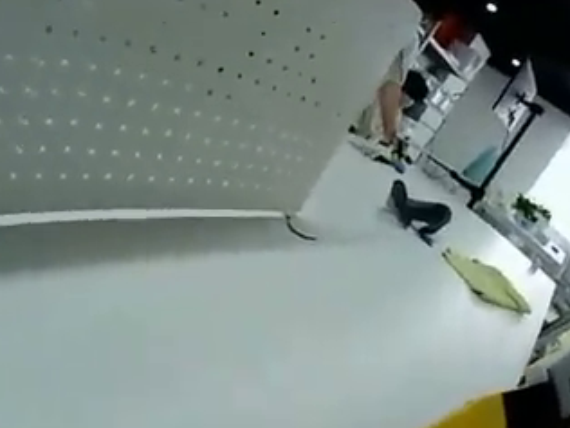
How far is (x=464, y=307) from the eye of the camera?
2.045 feet

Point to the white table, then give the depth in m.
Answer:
(132, 372), 0.240 m

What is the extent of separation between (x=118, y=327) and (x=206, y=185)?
0.730ft

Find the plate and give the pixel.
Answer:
(78, 47)

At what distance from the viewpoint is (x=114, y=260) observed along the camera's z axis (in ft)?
1.093

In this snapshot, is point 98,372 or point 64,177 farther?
point 64,177

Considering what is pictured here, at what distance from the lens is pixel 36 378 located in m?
0.197

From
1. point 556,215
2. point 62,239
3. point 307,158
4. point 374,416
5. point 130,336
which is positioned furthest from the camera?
point 556,215

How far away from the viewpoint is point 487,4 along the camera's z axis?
11.744ft

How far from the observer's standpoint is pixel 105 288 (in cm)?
29.9

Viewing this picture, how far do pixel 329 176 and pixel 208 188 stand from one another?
51.4cm

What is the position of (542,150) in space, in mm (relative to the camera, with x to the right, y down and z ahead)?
(3586, -1090, 4553)

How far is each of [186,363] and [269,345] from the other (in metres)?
0.086

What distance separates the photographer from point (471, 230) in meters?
1.315

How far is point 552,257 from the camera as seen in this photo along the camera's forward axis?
273.4 cm

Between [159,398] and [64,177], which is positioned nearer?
[159,398]

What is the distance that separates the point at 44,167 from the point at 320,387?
0.324 metres

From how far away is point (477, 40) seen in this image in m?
4.216

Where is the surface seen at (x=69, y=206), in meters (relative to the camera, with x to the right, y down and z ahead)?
(-0.219, -0.018, 0.343)
